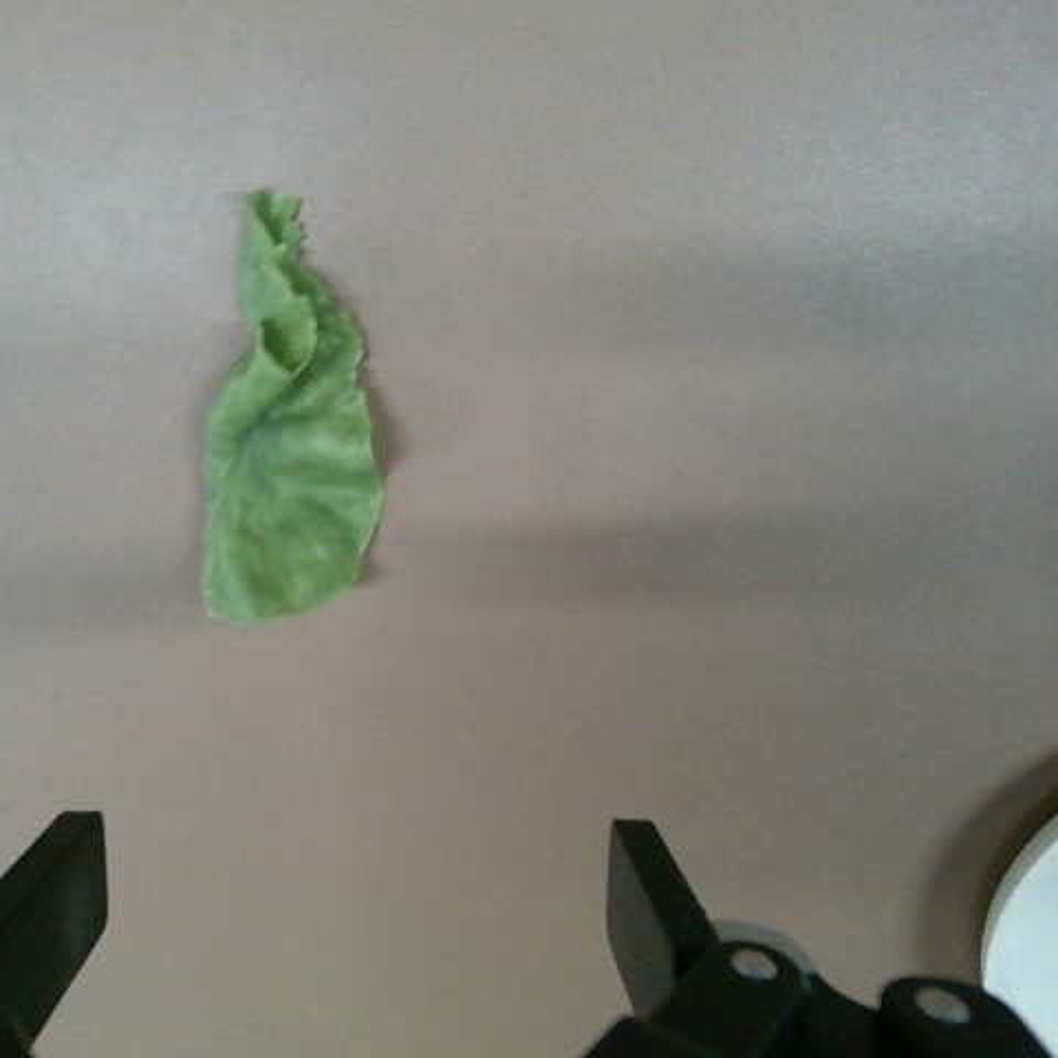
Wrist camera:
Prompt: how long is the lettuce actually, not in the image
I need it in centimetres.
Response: 14.0 cm

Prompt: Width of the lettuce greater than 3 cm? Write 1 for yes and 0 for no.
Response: 1

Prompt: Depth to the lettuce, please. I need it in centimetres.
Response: 30.9 cm

